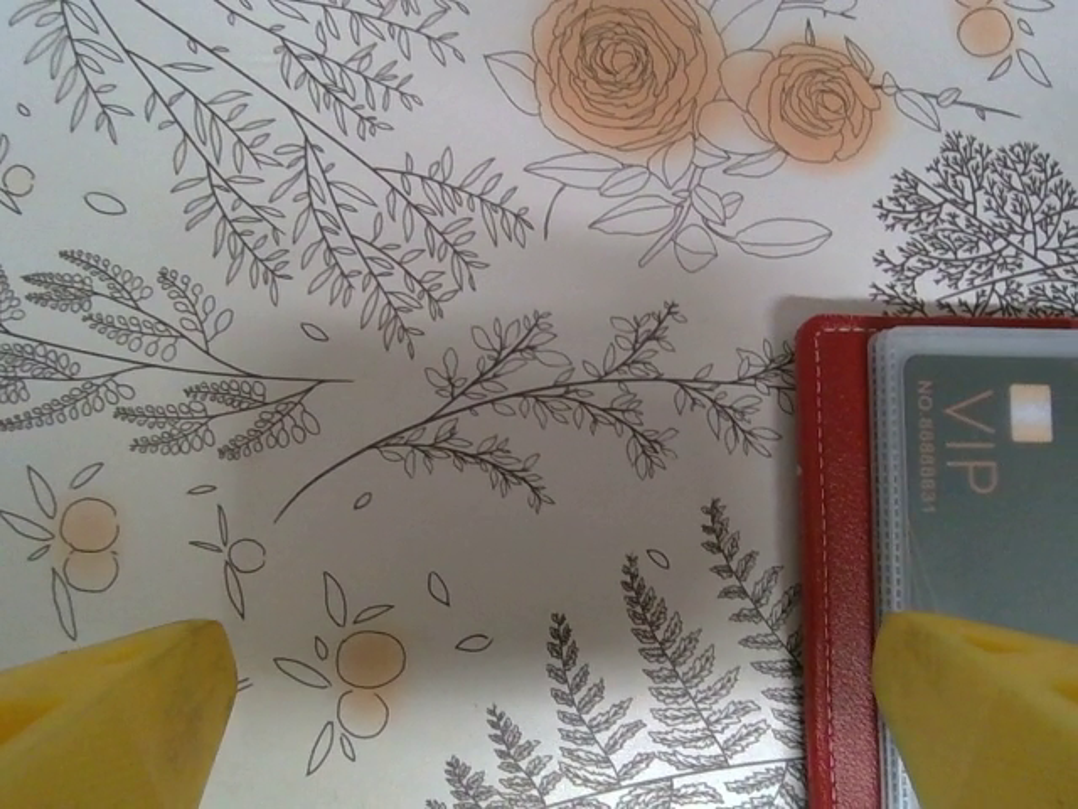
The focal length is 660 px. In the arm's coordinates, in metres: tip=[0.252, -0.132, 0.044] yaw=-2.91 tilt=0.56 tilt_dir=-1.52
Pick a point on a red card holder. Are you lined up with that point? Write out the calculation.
Red card holder: pixel (832, 341)
Going straight down, the gripper lands at: (537, 601)
Gap right in the picture: about 0.058 m
Gap up in the picture: about 0.049 m
Picture right, in the arm's axes = (cos(yaw), sin(yaw)) = (cos(-2.91), sin(-2.91)) = (-0.973, -0.230)
Picture up, in the arm's axes = (-sin(yaw), cos(yaw)) = (0.230, -0.973)
Move = gap right * picture right + gap up * picture up = 0.058 * (-0.973, -0.230) + 0.049 * (0.230, -0.973) = (-0.045, -0.061) m
Goal = tip + move = (0.252, -0.132) + (-0.045, -0.061) = (0.207, -0.193) m
Length of the move = sqrt((-0.045)^2 + (-0.061)^2) = 0.076 m
Lined up (within 0.02 m)? 0.076 >= 0.02, so no
